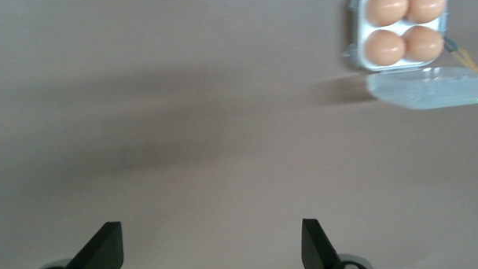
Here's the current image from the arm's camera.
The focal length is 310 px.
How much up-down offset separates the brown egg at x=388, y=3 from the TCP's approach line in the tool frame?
Up by 16.4 cm
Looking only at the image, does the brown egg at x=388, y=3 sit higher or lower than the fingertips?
Higher
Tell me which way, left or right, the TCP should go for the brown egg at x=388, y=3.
Right
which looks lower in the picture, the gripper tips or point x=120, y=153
The gripper tips
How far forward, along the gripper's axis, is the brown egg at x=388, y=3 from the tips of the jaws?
18.0 cm
